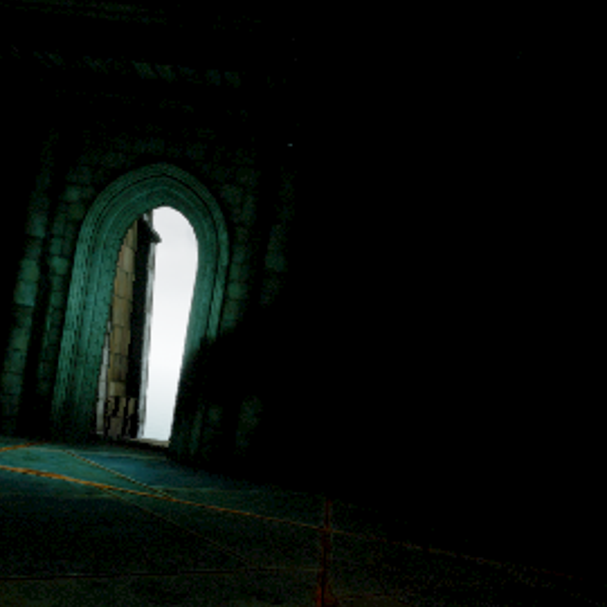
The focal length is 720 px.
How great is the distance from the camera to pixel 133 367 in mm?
19727

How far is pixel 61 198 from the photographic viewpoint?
10.9m

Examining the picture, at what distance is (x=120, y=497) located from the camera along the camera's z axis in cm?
715

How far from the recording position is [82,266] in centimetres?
1075

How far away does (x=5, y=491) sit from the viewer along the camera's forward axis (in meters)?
6.47
